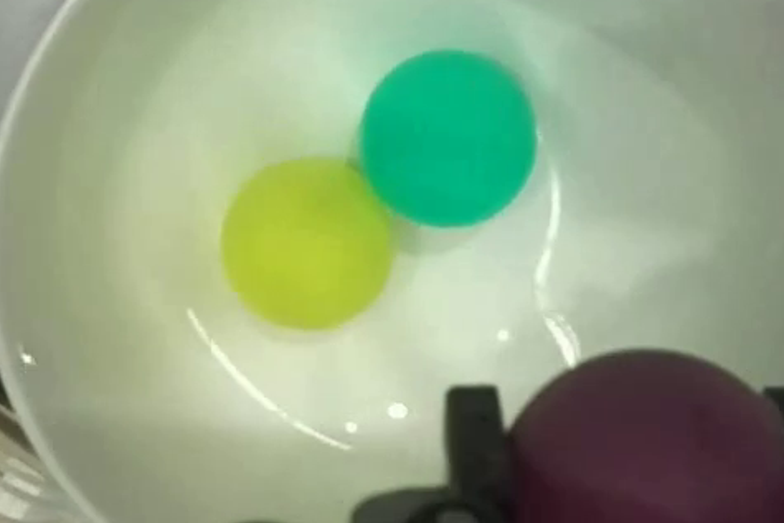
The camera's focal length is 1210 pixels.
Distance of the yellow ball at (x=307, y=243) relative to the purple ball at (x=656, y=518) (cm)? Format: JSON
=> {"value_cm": 14.6}
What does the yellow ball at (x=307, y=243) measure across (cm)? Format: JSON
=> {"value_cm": 4.0}
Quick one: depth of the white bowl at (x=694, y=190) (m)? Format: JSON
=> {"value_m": 0.279}
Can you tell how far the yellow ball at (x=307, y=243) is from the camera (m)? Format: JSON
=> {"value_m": 0.271}
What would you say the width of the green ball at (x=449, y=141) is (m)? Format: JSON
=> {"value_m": 0.039}
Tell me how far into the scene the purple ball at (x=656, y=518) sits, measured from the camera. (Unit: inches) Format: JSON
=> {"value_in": 5.5}
